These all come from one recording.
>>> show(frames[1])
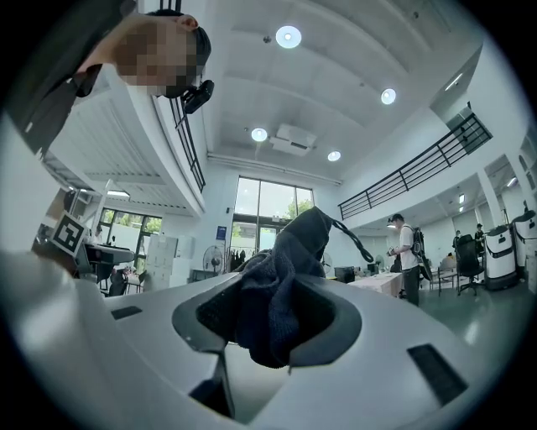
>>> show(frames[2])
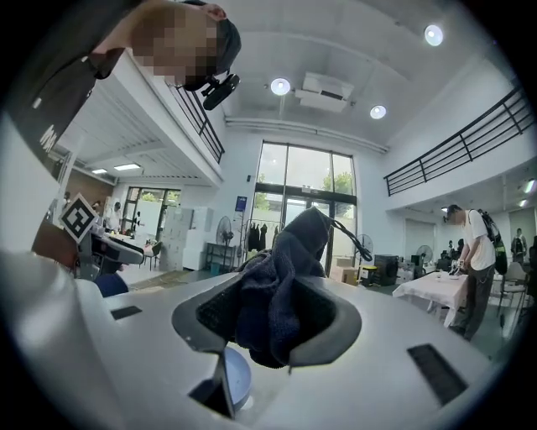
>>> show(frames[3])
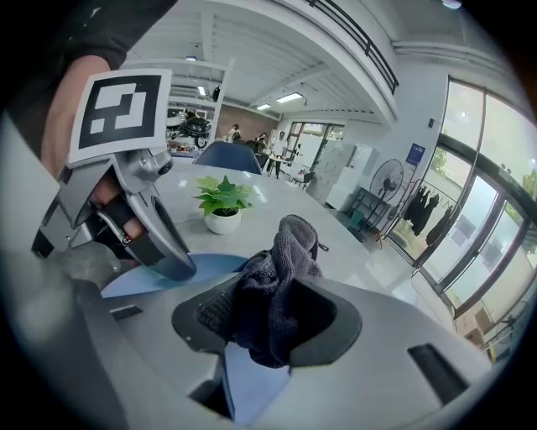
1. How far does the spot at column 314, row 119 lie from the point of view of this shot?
Approx. 4.0 meters
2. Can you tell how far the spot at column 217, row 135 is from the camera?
Approx. 4.7 meters
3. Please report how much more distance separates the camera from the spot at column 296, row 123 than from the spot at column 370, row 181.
Approx. 2.6 meters
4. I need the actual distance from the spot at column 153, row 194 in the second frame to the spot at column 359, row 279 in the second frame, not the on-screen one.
Approx. 7.4 meters
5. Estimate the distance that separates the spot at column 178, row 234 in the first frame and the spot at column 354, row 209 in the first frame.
Approx. 6.8 meters
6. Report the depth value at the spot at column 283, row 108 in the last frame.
Approx. 4.6 meters
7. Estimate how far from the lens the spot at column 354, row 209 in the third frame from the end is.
Approx. 4.8 meters
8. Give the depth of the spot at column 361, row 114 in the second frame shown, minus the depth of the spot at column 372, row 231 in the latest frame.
1.1 meters
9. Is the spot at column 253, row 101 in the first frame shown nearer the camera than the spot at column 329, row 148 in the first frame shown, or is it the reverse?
The spot at column 253, row 101 in the first frame shown
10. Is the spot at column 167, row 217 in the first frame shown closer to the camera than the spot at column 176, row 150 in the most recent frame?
No
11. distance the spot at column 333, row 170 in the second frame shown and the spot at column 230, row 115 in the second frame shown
Approx. 4.1 meters
